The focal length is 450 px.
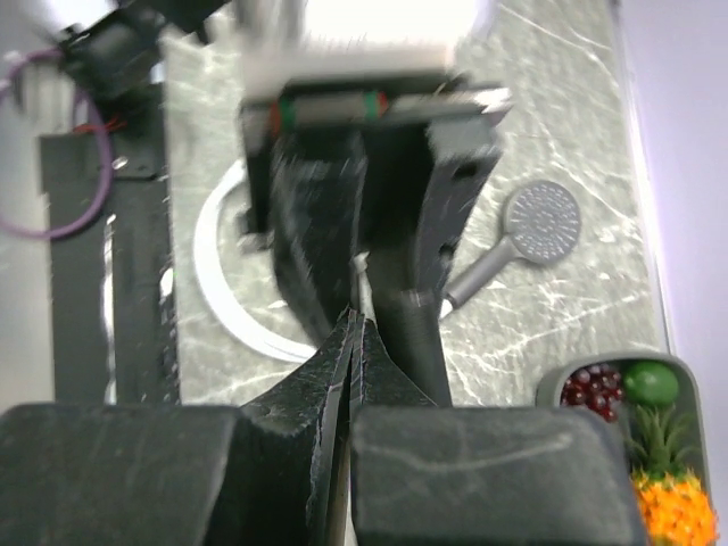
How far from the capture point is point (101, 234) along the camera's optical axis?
0.481 metres

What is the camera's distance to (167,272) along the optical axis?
50.0cm

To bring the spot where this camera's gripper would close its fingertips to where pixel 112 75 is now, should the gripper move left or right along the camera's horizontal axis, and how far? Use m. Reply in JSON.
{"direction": "left", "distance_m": 0.225}

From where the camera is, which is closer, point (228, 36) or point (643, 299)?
point (228, 36)

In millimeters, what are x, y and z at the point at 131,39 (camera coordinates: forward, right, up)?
(389, -212, 203)

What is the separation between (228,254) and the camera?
523 mm

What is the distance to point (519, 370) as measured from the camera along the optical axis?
624 millimetres

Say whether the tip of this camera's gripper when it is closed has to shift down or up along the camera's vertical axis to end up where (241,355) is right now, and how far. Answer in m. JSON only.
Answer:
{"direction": "down", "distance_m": 0.079}

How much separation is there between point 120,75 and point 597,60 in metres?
0.721

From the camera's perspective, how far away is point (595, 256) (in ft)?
2.266

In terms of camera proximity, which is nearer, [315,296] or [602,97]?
[315,296]

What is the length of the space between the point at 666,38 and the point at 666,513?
706 millimetres

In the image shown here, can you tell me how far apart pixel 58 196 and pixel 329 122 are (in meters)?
0.485

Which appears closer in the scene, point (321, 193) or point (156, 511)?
point (156, 511)

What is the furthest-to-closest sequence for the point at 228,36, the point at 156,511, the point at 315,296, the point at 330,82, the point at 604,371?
the point at 604,371 > the point at 228,36 > the point at 315,296 > the point at 330,82 > the point at 156,511

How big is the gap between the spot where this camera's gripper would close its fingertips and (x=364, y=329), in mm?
19

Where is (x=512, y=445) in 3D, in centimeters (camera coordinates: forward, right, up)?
(3.2, 1.0, -1.2)

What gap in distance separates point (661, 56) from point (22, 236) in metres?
0.925

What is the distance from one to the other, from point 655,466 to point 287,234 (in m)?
0.685

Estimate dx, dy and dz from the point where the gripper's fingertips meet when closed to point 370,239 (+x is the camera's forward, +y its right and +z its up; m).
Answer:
(0.005, 0.005, 0.029)

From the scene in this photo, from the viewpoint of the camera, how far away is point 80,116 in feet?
1.600

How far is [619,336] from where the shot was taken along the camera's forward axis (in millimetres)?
686

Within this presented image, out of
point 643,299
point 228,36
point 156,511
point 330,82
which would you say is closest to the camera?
point 156,511

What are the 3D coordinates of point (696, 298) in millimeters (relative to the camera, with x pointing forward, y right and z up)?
(680, 499, -43)

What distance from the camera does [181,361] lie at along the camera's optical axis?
49.3cm

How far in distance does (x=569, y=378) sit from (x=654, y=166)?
40.6 centimetres

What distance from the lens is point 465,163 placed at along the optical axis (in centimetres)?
12.3
